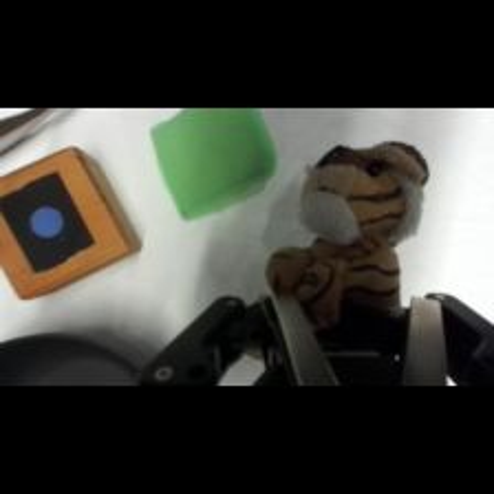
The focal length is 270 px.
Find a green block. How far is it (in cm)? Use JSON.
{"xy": [210, 159], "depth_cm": 20.2}
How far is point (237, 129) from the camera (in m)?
0.19
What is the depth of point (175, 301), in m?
0.24
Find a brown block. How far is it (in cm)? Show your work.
Pixel: (111, 237)
Edges: (29, 167), (81, 277)
Size in pixels = sqrt((81 - 29)**2 + (277 - 167)**2) = 122 px
True size ~ 8.6 cm
Depth = focal length * true size / size in pixels = 270 * 8.6 / 122 = 19.0 cm
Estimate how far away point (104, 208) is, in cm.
19.7
